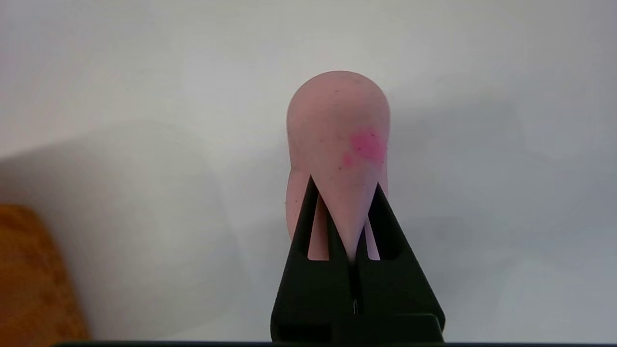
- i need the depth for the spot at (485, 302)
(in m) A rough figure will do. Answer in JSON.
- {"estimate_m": 0.20}
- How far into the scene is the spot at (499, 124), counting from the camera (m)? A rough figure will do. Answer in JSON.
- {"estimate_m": 0.19}
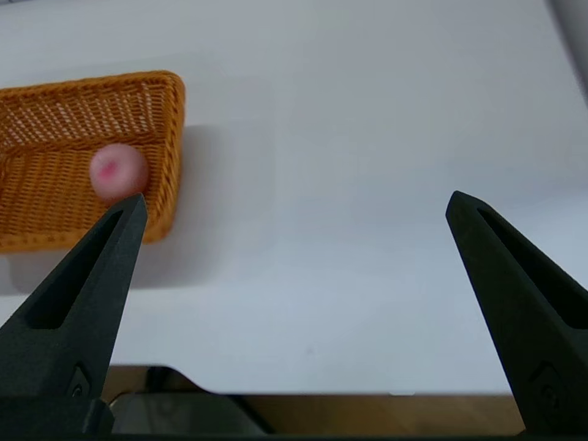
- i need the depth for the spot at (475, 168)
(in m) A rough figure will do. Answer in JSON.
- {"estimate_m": 0.42}
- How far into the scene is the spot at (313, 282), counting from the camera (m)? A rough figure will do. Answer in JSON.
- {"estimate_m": 0.38}
